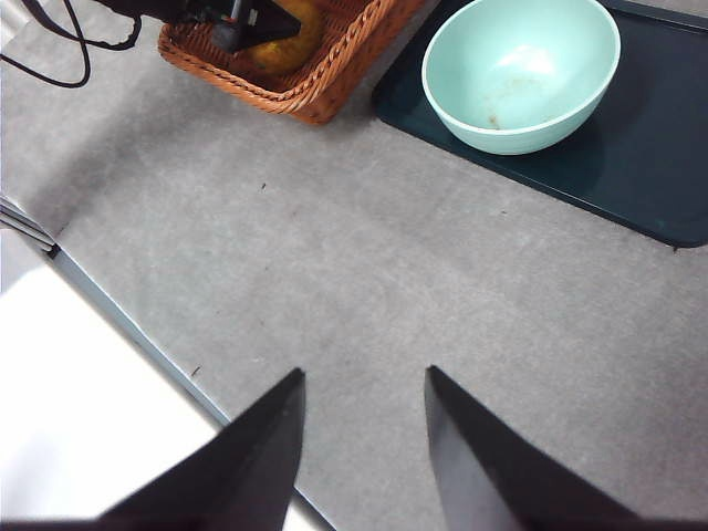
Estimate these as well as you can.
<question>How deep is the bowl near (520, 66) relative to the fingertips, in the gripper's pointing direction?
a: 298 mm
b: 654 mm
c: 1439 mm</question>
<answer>a</answer>
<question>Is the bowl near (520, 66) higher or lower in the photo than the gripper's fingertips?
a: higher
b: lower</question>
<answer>a</answer>
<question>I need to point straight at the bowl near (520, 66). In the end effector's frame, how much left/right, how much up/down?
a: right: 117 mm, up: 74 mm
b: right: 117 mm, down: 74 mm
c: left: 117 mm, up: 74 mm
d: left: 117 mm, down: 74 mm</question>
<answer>a</answer>
